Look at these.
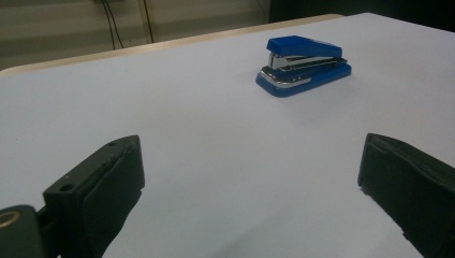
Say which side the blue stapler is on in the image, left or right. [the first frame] right
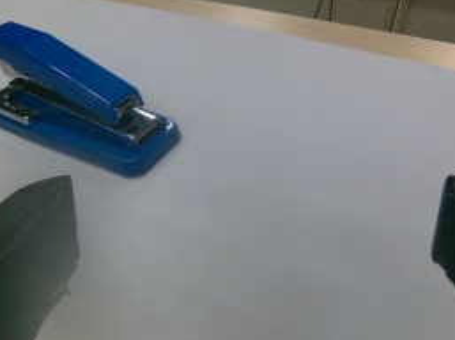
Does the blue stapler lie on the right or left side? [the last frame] left
